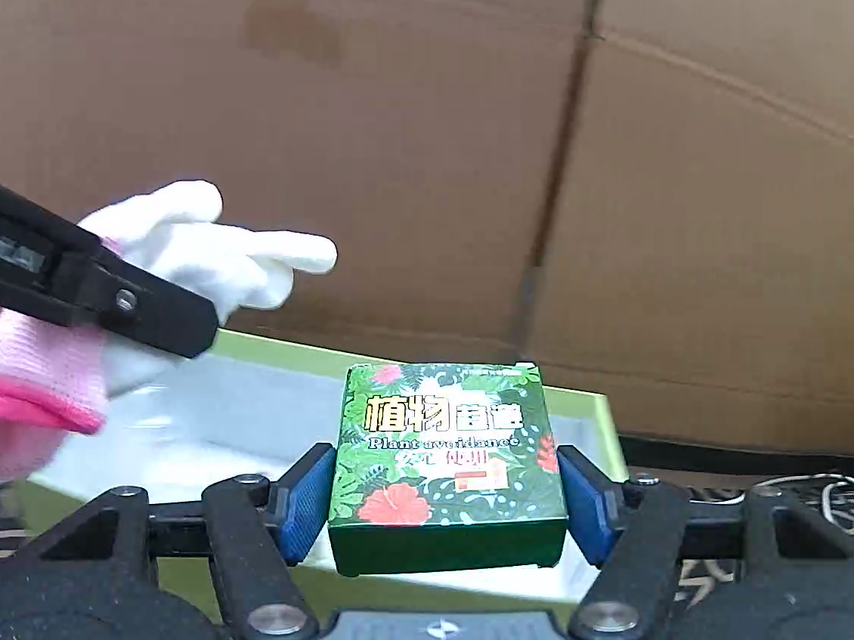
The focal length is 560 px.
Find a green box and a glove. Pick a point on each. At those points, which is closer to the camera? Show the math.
Green box: pixel (446, 462), depth ≈ 12.8 cm
Glove: pixel (177, 254), depth ≈ 15.8 cm
Compare the depths: 12.8 < 15.8
Closer to the camera: green box
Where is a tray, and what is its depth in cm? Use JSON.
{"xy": [589, 420], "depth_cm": 32.5}
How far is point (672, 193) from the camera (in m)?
0.34
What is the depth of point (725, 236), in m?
0.36
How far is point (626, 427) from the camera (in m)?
0.42
